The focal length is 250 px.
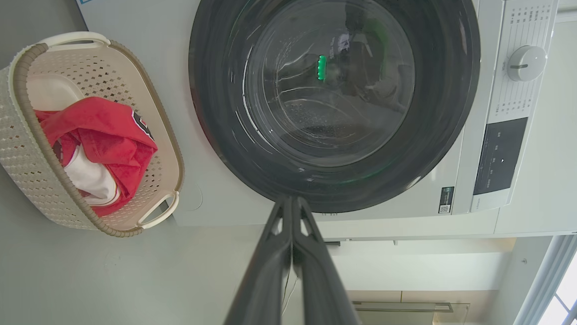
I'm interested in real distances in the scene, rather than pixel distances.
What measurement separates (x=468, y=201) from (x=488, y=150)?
4.82 inches

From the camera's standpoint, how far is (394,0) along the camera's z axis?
1.237 feet

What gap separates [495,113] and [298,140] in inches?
15.45

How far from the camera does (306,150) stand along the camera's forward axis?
521mm

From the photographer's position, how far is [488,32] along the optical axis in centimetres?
42.0

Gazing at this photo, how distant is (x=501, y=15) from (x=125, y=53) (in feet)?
2.104

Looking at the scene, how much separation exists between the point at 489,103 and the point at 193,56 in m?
0.566

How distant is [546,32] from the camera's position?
41.0cm

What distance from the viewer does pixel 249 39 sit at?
1.436 ft

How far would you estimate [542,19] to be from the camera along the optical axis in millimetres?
408

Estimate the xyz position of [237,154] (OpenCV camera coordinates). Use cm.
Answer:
(-10.8, -1.6, 52.6)

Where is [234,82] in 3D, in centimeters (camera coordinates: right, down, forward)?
(-10.1, -15.2, 47.5)

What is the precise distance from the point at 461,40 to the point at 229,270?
1027 millimetres

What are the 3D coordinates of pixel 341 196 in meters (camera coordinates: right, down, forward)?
(0.107, 0.069, 0.482)

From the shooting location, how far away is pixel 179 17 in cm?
43.5

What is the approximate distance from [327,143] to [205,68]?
274mm

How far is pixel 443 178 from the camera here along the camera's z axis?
20.21 inches

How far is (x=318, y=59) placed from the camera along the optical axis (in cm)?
46.1
